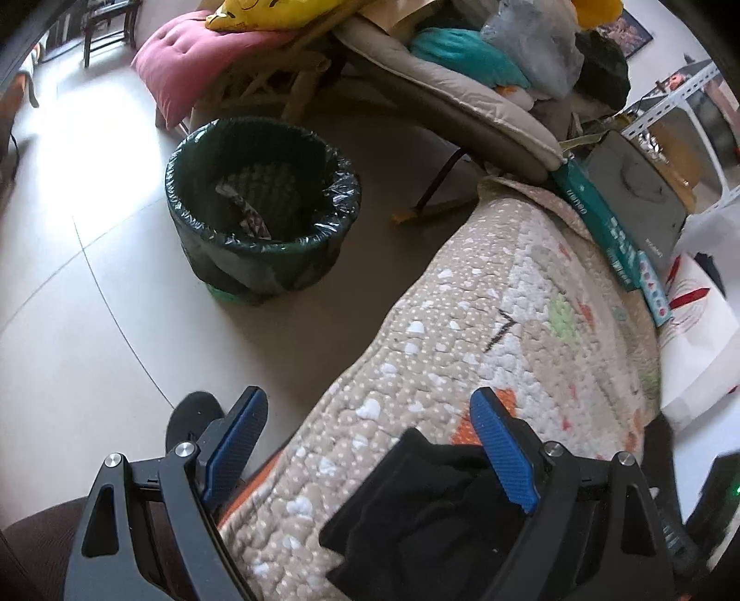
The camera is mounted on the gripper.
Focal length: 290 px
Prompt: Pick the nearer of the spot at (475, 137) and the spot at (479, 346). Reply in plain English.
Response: The spot at (479, 346) is closer.

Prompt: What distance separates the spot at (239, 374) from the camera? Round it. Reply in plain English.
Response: Roughly 44 cm from the viewpoint.

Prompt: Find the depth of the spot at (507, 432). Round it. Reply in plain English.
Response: I'd estimate 8 cm.

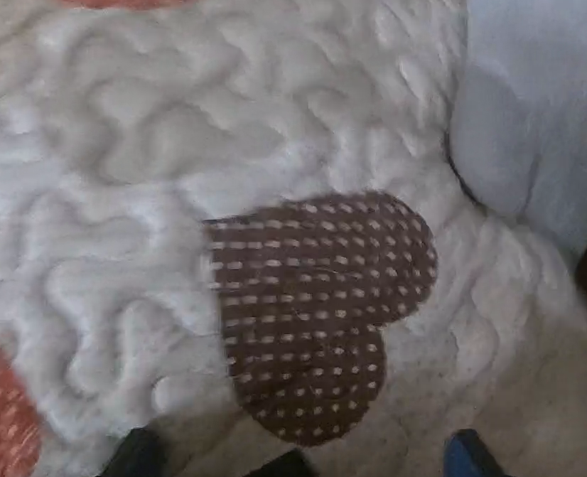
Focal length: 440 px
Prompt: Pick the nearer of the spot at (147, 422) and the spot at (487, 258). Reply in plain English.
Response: The spot at (147, 422) is closer.

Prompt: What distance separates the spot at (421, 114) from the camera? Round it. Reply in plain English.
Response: Roughly 15 cm from the viewpoint.

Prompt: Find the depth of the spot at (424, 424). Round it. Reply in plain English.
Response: I'd estimate 11 cm.

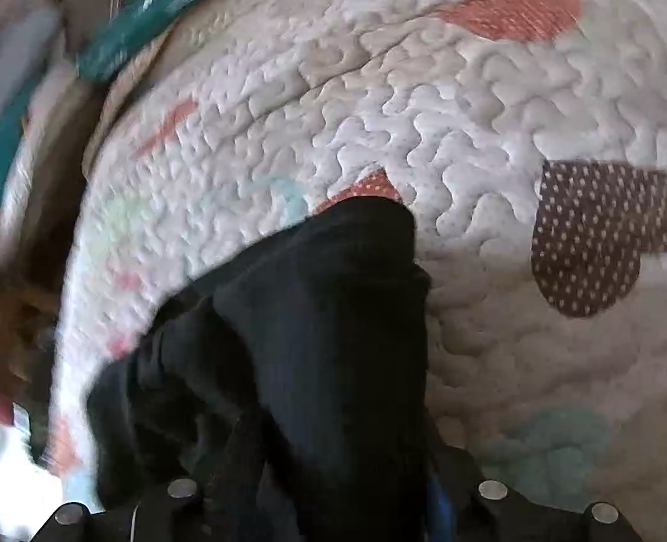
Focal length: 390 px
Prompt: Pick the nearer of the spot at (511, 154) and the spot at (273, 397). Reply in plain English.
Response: The spot at (273, 397) is closer.

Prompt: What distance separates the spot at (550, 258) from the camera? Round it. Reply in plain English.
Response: Roughly 13 cm from the viewpoint.

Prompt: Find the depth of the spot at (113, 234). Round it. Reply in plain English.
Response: I'd estimate 32 cm.

